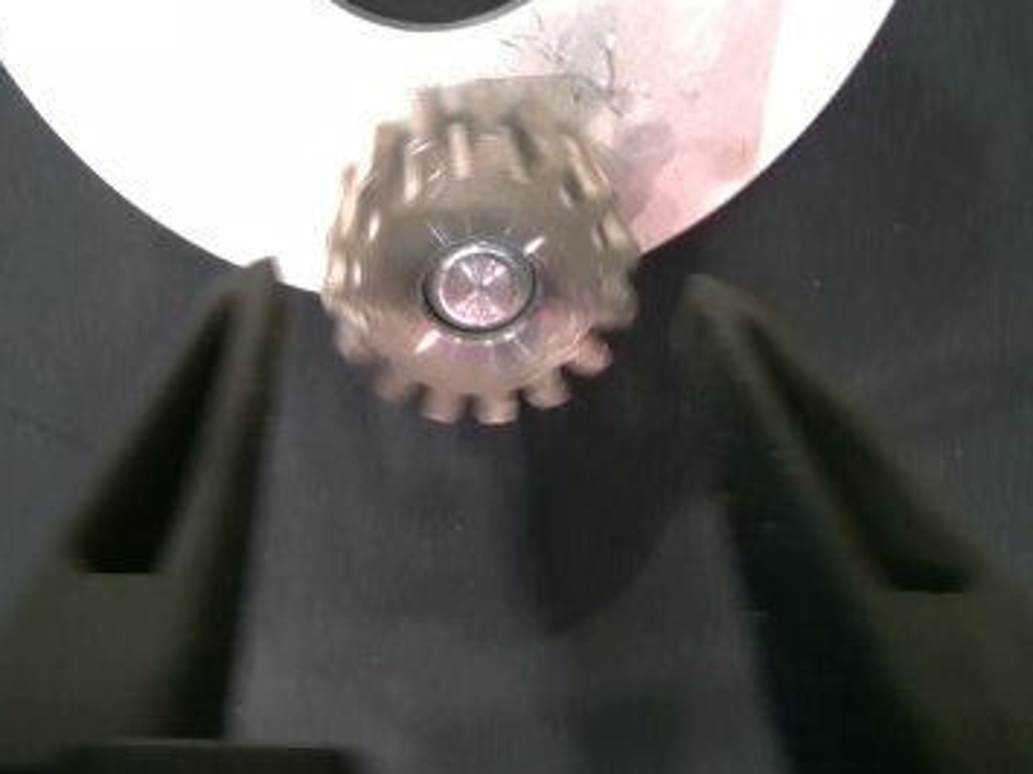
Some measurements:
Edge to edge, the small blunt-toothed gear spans four centimetres.
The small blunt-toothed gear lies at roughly twelve centimetres from the camera.
